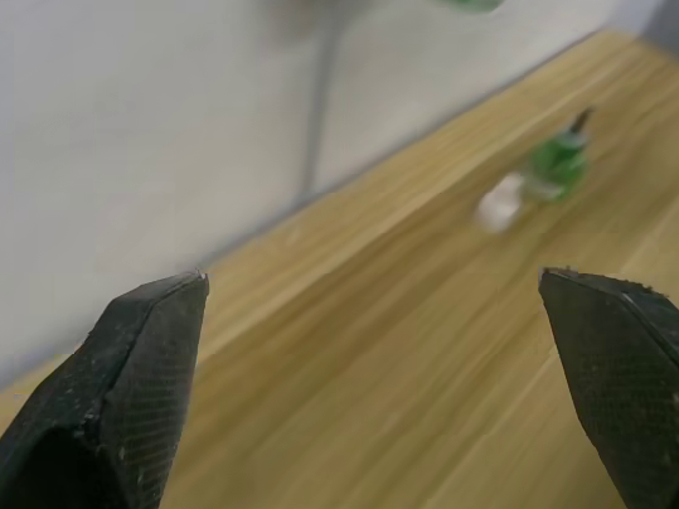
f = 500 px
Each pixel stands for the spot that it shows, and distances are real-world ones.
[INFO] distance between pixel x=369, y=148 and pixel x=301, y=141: 9 cm
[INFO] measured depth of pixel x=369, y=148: 41 cm
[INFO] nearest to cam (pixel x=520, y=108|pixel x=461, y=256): pixel x=461, y=256
